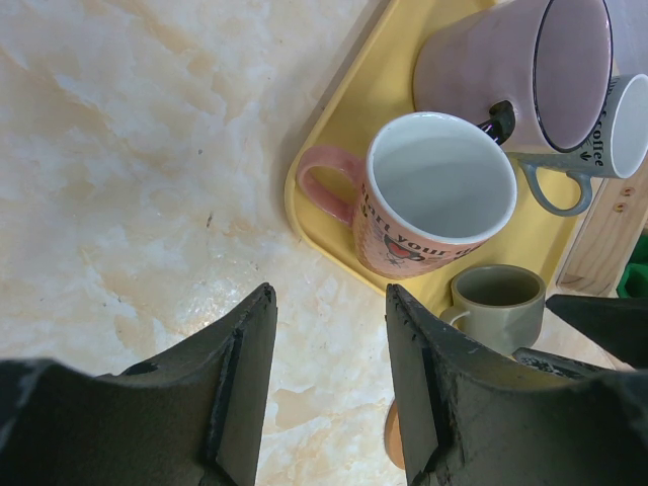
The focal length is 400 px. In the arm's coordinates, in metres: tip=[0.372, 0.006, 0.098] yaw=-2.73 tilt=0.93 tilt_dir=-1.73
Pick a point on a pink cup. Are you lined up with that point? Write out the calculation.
Pink cup: at (435, 184)
Going straight down, the gripper lands at: (245, 263)
Gap right in the picture ≈ 0.095 m
Gap up in the picture ≈ 0.042 m
Picture right, in the arm's axes = (cos(yaw), sin(yaw)) = (cos(-2.73), sin(-2.73)) = (-0.916, -0.400)
Picture up, in the arm's axes = (-sin(yaw), cos(yaw)) = (0.400, -0.916)
Move = gap right × picture right + gap up × picture up = 0.095 × (-0.916, -0.400) + 0.042 × (0.400, -0.916) = (-0.070, -0.076) m
Target = tip + move = (0.372, 0.006) + (-0.070, -0.076) = (0.302, -0.070) m
Distance to move = √((-0.070)² + (-0.076)²) = 0.103 m
Lined up (within 0.02 m)? 0.103 ≥ 0.02, so no
